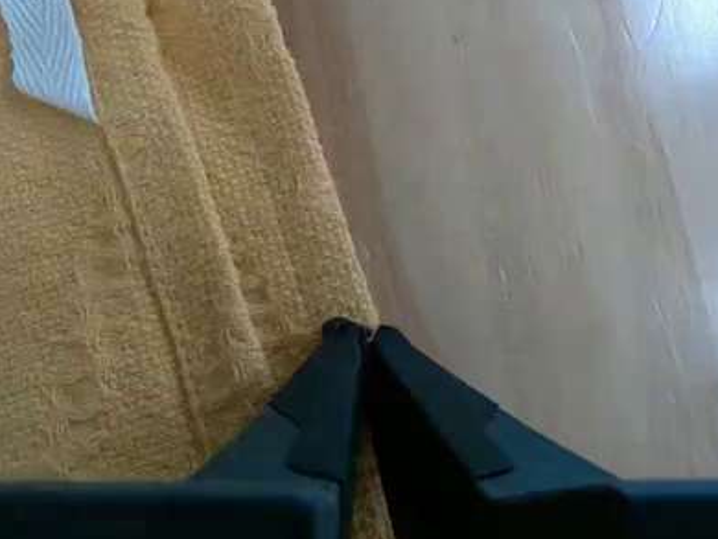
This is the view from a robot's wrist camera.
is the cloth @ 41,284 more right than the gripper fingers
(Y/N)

N.

